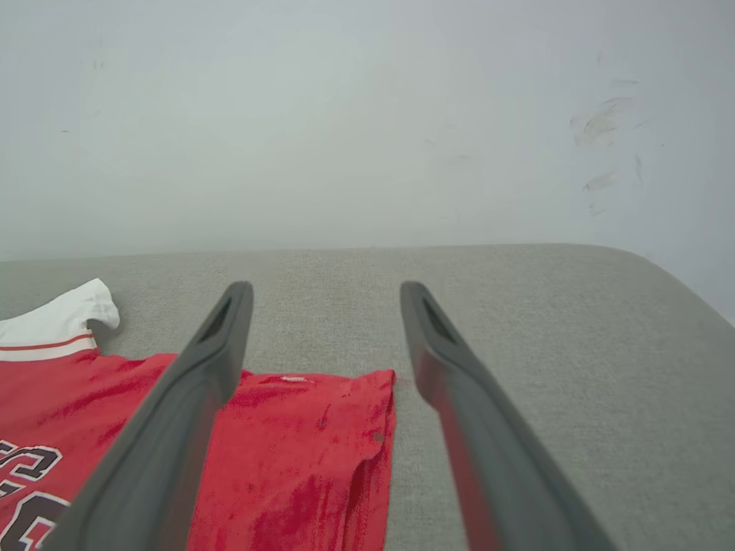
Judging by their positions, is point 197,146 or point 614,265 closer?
point 614,265

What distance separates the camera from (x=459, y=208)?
2.061ft

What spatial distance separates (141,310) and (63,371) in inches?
3.94

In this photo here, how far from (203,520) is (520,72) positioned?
2.002 ft

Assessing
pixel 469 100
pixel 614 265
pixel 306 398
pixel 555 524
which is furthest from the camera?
pixel 469 100

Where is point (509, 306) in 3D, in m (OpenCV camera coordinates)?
(0.134, 0.029, 0.373)

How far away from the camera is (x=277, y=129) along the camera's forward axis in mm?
565

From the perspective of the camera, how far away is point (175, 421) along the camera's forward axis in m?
0.062

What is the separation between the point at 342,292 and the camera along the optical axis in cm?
39.7

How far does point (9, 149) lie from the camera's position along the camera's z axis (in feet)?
1.906

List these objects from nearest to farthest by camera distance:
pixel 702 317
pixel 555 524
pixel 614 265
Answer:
pixel 555 524, pixel 702 317, pixel 614 265

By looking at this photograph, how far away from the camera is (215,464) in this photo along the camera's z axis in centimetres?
23.1

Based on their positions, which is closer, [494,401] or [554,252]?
[494,401]

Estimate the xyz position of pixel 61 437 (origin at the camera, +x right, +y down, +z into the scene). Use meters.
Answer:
(-0.218, 0.116, 0.239)

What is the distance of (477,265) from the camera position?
444mm

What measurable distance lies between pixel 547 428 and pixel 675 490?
7.3 cm

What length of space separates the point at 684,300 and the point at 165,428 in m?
0.482

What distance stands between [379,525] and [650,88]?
0.639 metres

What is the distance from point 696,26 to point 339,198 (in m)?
0.525

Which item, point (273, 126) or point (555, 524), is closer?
point (555, 524)

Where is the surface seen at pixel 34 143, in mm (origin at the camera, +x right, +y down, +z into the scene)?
(-584, -233, 576)

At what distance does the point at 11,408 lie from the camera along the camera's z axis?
258mm

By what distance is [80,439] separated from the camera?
9.32 inches
